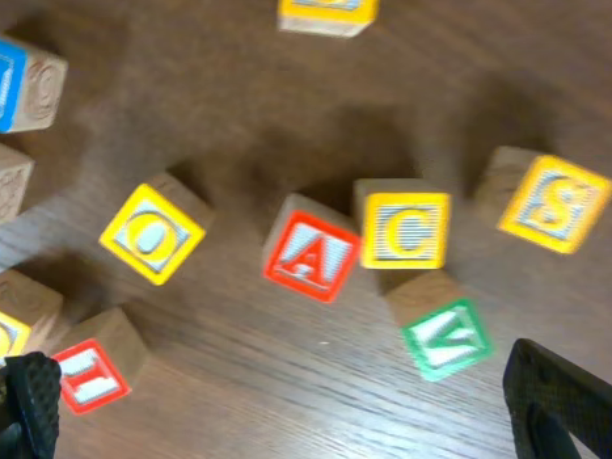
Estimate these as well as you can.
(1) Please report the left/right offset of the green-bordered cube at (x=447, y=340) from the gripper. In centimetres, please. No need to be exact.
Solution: Right: 7cm
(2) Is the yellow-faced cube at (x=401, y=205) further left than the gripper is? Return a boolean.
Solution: False
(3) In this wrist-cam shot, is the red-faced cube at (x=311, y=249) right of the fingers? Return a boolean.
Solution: True
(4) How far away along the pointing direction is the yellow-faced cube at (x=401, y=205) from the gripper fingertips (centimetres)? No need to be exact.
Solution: 7cm
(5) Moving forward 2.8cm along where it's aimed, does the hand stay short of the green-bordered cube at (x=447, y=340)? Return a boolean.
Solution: True
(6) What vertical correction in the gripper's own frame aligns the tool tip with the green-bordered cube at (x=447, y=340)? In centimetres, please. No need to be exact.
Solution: Down: 5cm
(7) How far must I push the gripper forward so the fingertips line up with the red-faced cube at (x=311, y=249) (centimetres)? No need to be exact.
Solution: 7cm
